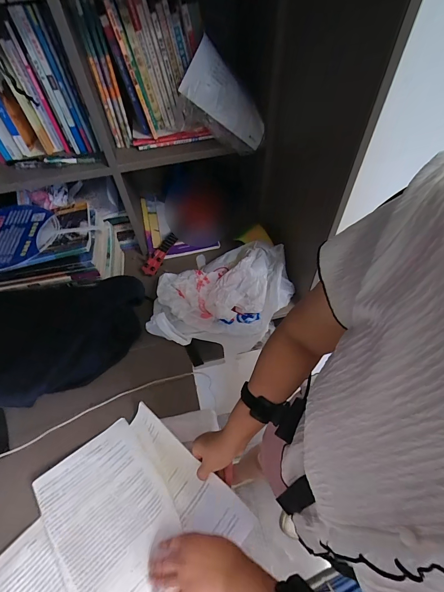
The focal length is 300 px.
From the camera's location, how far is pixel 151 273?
2.827 ft

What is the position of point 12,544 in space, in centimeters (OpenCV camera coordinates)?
(-36.3, 43.1, 52.2)

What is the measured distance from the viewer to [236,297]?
0.763 metres

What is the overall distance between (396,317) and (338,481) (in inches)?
6.12

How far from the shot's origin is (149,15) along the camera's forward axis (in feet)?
1.868

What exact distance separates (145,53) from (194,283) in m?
0.507

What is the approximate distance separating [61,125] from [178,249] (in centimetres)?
41.3

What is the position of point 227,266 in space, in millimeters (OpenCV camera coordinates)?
(16, -83, 839)

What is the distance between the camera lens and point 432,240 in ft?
0.663

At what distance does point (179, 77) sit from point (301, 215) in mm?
410

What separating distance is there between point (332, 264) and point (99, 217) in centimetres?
67.3

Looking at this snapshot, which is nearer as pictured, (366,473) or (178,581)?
(366,473)

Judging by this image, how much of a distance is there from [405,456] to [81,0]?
781 mm

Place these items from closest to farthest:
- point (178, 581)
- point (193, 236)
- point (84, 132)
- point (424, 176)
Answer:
point (424, 176) → point (178, 581) → point (84, 132) → point (193, 236)

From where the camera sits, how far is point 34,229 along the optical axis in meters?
0.723

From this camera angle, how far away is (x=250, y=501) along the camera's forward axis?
120.0 cm

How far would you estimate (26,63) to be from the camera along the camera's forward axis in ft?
1.922

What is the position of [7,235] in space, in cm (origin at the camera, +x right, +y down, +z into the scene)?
(-50.5, -14.2, 70.9)

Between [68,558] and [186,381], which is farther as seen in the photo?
[186,381]

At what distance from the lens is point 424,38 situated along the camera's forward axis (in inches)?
11.97

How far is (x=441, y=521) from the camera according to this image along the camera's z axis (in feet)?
0.603

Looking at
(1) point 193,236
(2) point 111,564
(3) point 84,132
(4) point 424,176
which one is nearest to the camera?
(4) point 424,176
